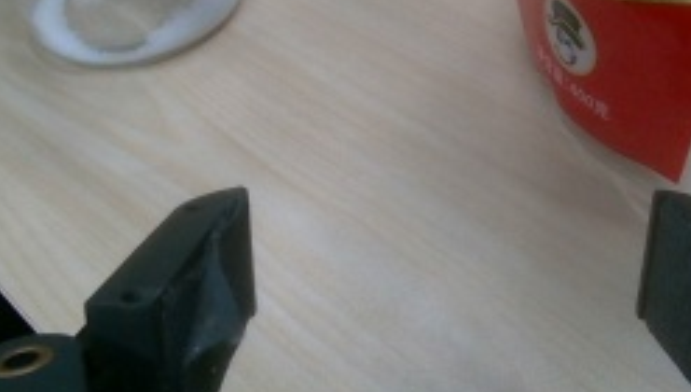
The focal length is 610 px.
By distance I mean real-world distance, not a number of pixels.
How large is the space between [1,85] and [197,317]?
0.186m

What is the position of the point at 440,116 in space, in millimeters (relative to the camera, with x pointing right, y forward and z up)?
(30, 189, 25)

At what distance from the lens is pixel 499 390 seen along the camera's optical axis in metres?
0.135

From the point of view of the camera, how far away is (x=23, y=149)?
20.0 cm

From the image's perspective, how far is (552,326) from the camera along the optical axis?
143 mm

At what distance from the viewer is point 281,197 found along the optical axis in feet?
0.579

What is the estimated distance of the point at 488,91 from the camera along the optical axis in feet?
0.634

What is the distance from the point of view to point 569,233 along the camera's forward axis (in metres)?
0.159

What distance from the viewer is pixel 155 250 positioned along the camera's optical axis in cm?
7.8

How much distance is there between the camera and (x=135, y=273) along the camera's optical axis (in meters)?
0.073

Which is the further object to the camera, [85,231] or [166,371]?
[85,231]

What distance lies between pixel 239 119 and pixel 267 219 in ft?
0.140

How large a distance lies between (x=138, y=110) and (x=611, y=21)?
5.79 inches

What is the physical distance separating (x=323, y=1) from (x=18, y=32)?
117mm

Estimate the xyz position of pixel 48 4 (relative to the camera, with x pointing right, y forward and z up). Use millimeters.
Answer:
(-94, 200, 61)

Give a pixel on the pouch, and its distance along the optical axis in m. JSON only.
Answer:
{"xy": [670, 4], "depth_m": 0.118}

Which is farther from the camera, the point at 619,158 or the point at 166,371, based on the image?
the point at 619,158

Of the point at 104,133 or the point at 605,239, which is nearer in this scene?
the point at 605,239
